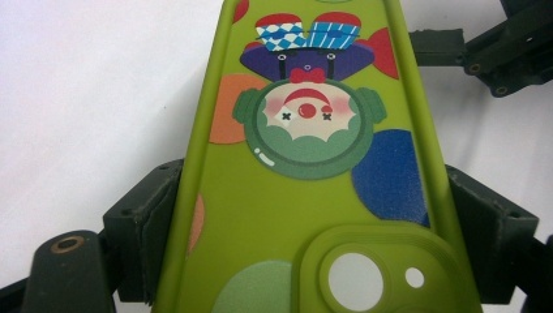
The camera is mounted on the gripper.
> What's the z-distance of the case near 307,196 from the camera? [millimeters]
75 mm
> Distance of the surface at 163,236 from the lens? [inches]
2.8 in
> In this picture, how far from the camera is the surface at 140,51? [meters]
0.197 m
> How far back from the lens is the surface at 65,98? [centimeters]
18.0 cm
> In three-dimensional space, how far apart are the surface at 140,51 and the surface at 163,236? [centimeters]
17.2 cm
